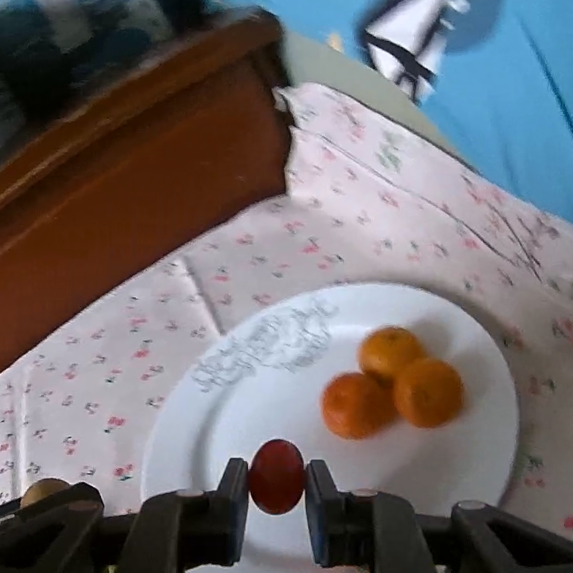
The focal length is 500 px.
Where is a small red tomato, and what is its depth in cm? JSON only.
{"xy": [274, 479], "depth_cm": 13.5}
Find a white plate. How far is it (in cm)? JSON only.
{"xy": [256, 389], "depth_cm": 30.4}
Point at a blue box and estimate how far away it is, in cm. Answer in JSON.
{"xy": [61, 6], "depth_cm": 44.6}
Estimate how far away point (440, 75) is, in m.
0.188
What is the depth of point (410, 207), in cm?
30.1
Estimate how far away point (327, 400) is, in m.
0.244
